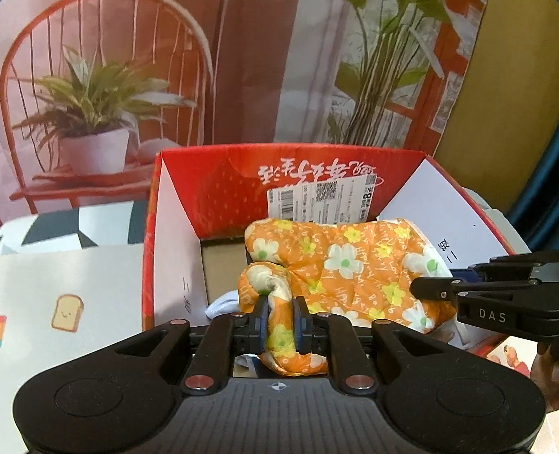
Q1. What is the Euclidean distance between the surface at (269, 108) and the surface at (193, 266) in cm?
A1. 30.5 cm.

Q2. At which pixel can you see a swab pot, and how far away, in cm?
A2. No swab pot in view.

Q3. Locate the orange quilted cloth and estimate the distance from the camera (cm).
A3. (357, 268), 23.0 cm

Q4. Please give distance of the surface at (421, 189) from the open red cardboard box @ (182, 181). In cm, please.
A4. 26.2 cm.

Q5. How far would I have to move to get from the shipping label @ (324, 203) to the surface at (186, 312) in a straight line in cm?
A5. 19.1 cm.

